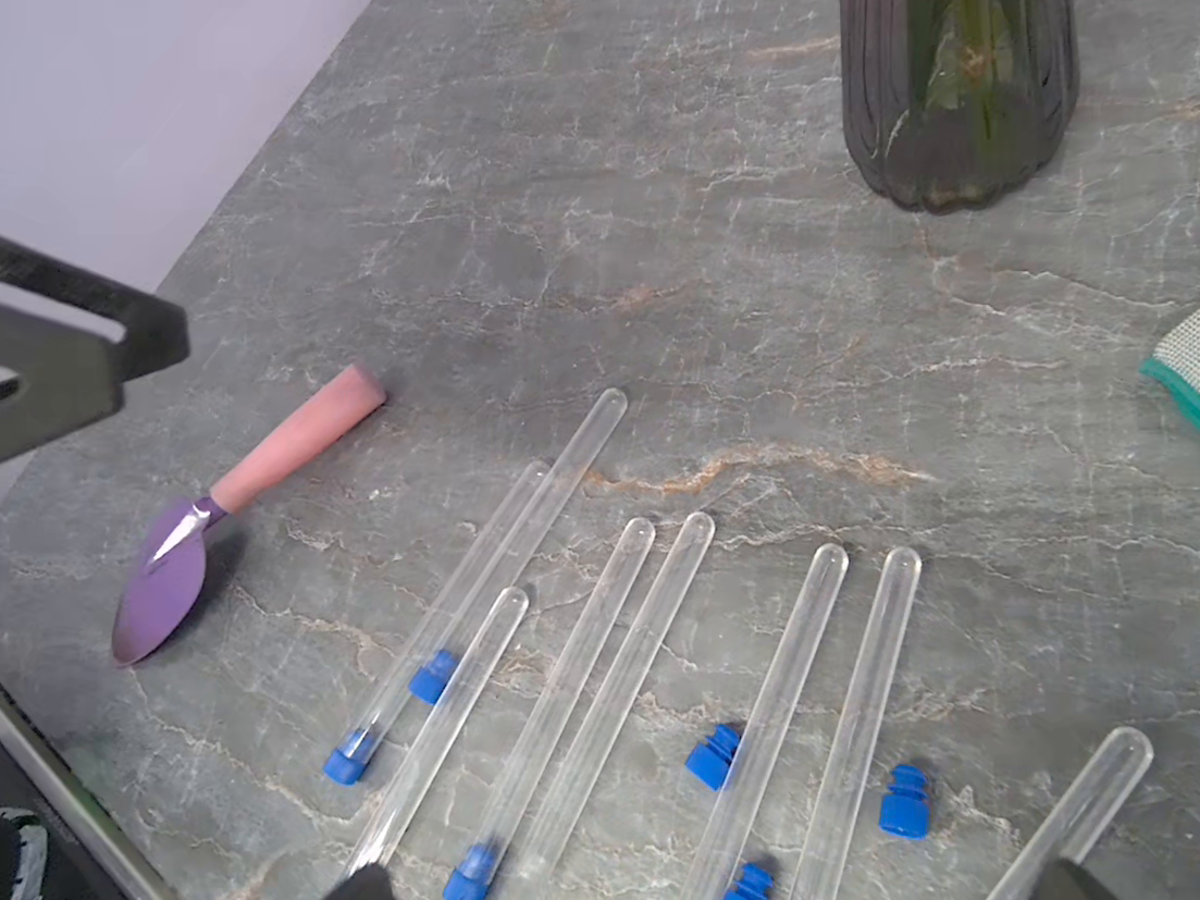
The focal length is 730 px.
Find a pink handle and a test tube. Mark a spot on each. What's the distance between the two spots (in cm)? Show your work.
Pink handle: pixel (353, 393), depth: about 40.7 cm
Test tube: pixel (738, 801), depth: about 27.4 cm
Gap across the image: about 26.3 cm
Depth gap = 40.7 - 27.4 = 13.3 cm
Total distance = sqrt(gap across the image^2 + depth gap^2) = sqrt(26.3^2 + 13.3^2) = 29.5 cm
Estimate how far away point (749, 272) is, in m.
0.374
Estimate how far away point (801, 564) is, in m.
0.304
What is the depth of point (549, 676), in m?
0.321
